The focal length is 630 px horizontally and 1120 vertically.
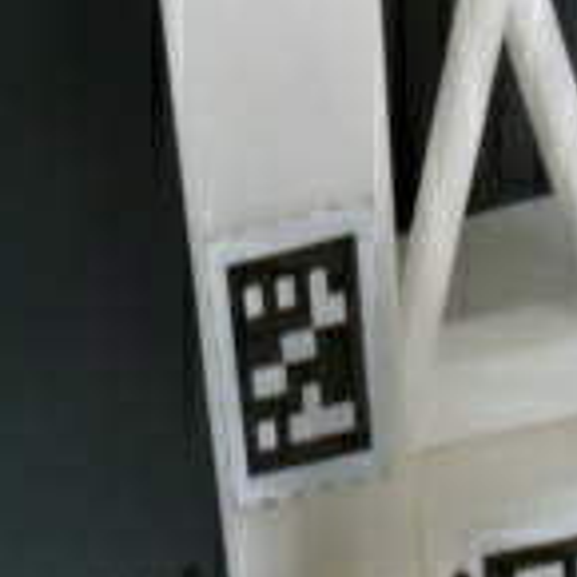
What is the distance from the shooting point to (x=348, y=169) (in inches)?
3.71

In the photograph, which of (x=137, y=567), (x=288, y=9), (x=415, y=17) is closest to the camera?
(x=288, y=9)

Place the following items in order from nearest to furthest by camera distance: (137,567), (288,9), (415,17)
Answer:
(288,9) < (415,17) < (137,567)

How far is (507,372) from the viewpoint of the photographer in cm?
10.6

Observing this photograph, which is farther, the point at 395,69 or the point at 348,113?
the point at 395,69

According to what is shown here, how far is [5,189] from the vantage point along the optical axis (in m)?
0.193

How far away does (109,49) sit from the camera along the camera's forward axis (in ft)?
0.611

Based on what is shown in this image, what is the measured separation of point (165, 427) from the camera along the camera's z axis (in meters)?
0.204

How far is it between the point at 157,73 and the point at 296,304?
0.105m

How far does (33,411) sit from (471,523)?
15.2 cm

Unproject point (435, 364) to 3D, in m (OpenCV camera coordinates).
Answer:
(0.025, 0.007, 0.106)

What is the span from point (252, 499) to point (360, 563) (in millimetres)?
19

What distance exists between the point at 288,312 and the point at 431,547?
32 mm

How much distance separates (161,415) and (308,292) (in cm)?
11.8

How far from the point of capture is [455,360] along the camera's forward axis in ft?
0.350

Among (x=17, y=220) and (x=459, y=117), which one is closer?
(x=459, y=117)

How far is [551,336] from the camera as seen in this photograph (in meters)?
0.106

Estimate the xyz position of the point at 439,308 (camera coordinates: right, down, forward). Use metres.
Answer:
(0.025, 0.002, 0.105)

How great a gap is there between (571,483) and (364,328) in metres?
0.036

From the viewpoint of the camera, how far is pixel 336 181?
0.094 m

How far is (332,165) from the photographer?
0.309 ft

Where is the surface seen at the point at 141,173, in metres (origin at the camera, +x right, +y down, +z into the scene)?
(-0.045, -0.020, 0.192)
